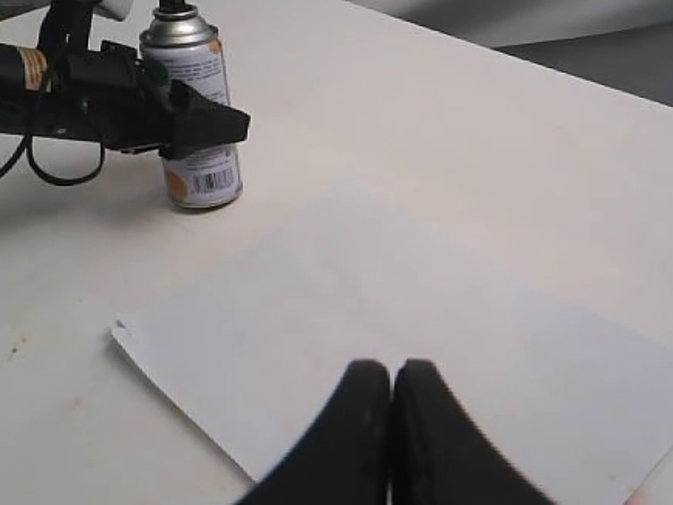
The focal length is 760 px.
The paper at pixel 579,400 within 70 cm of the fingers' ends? Yes.
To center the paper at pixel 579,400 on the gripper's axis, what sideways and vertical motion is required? Right by 11.7 cm, then down by 16.7 cm.
